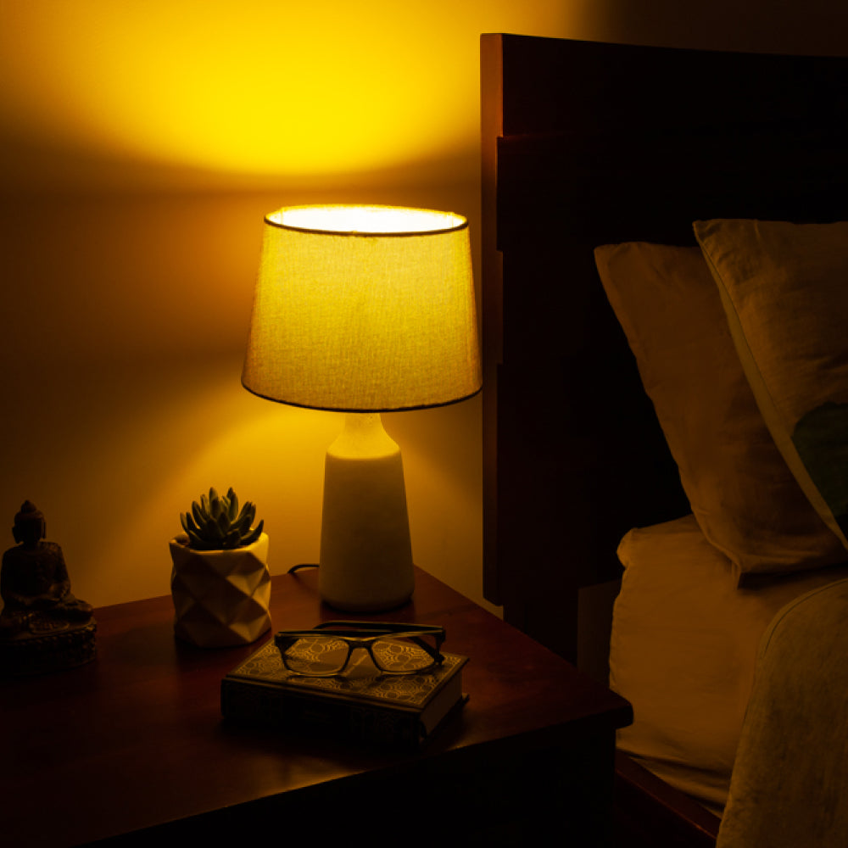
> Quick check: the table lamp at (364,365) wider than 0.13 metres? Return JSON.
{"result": true}
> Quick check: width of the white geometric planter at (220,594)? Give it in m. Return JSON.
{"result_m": 0.09}
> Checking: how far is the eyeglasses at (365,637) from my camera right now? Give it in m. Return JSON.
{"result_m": 1.31}
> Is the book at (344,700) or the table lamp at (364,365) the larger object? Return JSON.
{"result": "table lamp"}
